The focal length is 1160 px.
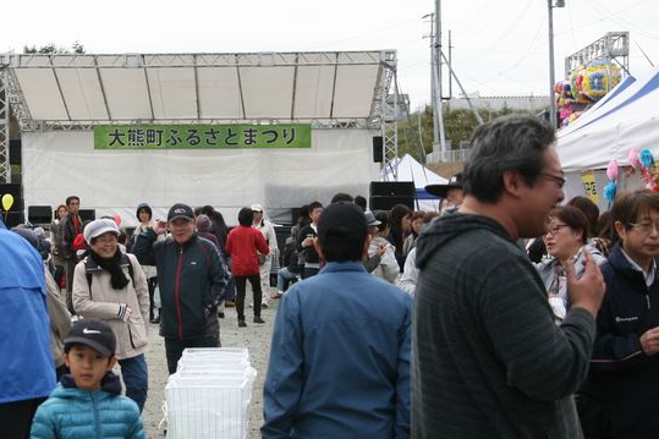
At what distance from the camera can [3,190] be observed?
2293cm

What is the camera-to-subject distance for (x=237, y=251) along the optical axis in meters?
17.3

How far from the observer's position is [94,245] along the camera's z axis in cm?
804

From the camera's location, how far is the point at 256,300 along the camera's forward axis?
18.0 metres

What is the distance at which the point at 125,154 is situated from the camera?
25721mm

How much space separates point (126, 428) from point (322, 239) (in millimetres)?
1092

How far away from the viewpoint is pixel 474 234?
3038mm

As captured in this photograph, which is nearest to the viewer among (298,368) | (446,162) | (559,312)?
(559,312)

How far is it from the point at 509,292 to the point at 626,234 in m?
2.04

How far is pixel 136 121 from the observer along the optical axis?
25950 millimetres

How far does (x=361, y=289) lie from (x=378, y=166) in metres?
22.2

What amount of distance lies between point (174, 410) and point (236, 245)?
10360mm

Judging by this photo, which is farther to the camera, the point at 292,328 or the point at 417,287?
the point at 292,328

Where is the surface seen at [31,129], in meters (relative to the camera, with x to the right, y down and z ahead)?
(-6.65, -2.03, 25.40)

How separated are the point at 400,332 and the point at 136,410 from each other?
41.5 inches

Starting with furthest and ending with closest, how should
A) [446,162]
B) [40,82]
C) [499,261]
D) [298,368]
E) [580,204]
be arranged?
[446,162]
[40,82]
[580,204]
[298,368]
[499,261]

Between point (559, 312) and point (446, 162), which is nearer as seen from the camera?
point (559, 312)

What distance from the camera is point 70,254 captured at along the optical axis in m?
18.0

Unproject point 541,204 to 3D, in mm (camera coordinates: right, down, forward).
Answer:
(536, -37, 3078)

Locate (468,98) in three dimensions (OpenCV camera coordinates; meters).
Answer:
(4.56, -4.02, 39.60)

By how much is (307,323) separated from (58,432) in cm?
103

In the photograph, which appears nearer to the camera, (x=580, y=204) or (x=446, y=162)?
(x=580, y=204)

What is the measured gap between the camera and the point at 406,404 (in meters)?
4.48
